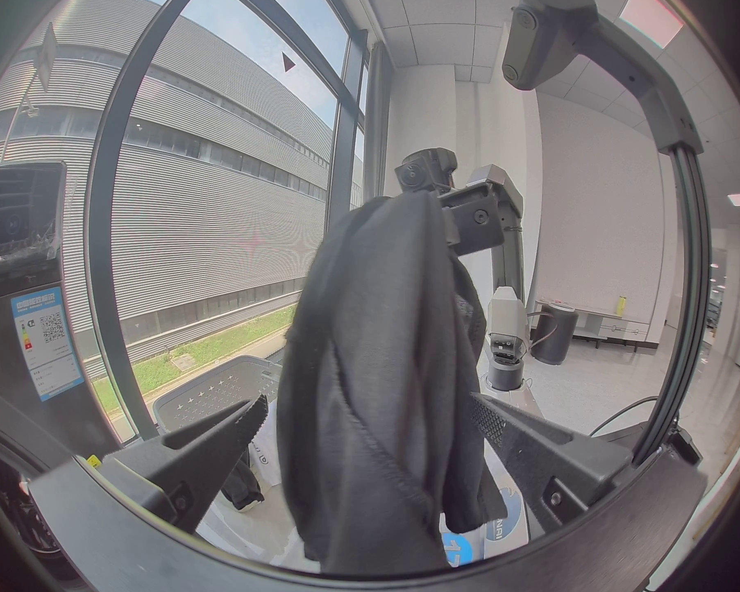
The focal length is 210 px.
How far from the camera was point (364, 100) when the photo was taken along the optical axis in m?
1.466

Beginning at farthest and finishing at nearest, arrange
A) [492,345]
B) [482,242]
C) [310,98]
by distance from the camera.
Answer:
[310,98]
[492,345]
[482,242]

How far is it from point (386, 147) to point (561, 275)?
7.446 feet

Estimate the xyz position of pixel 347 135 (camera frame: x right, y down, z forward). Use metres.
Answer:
(-0.165, -1.201, 1.378)

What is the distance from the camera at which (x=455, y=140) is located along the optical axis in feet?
5.669

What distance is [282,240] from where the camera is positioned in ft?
3.606

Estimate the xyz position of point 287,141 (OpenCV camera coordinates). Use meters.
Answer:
(-0.443, -0.830, 0.957)

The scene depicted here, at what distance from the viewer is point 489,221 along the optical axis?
5.53 inches

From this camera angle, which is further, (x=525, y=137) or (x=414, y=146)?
(x=414, y=146)

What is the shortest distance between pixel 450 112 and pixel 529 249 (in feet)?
5.291

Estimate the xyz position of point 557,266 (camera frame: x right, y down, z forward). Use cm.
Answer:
(204.0, -31.1, 189.8)

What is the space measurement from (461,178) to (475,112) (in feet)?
2.804

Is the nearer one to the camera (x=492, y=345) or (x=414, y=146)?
(x=492, y=345)

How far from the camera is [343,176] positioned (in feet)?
4.791

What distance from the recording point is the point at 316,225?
1.357 meters

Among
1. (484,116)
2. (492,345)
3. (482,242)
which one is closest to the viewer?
(482,242)

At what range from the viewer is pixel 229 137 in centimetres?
65.6

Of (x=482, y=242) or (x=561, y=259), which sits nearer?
(x=482, y=242)

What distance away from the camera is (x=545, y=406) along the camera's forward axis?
1.065 m

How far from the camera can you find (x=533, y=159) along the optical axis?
3.479ft

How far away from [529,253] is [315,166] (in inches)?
59.22

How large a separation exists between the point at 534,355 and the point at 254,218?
2.315m

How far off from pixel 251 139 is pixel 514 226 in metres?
1.074
